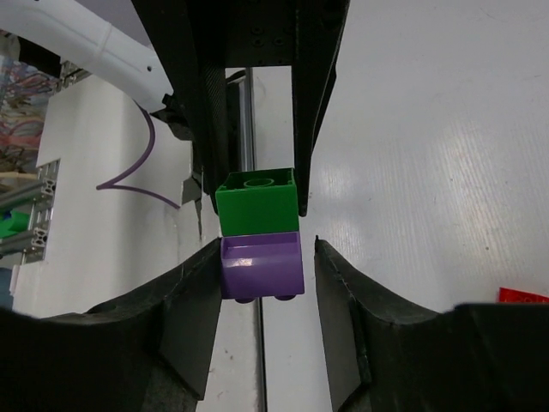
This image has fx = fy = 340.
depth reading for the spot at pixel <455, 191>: 15.6 inches
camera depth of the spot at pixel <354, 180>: 17.9 inches
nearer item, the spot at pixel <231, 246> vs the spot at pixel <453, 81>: the spot at pixel <231, 246>
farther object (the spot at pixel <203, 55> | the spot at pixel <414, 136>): the spot at pixel <414, 136>
